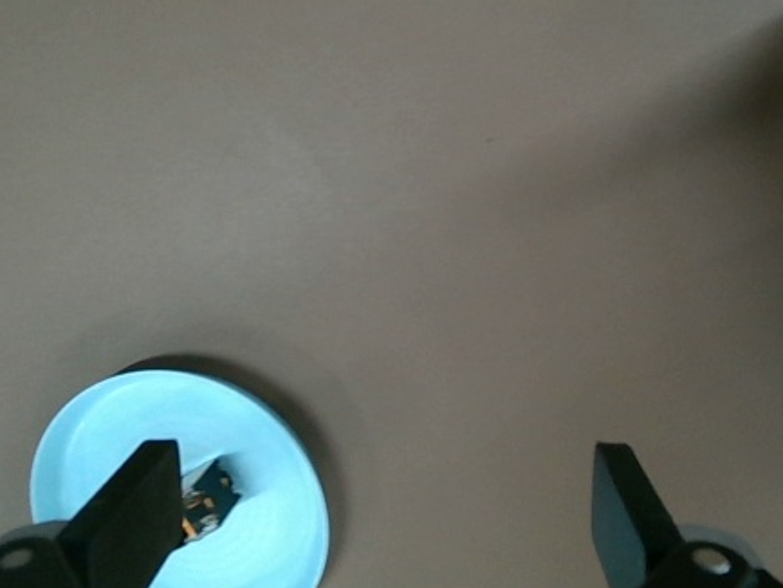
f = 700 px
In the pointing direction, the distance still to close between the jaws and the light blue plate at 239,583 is 24.9 cm.
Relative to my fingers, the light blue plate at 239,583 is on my left.
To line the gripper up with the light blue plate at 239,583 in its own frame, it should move 10.9 cm left and 18.7 cm down.
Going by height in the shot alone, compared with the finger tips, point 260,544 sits lower.
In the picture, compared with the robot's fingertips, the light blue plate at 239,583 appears lower.
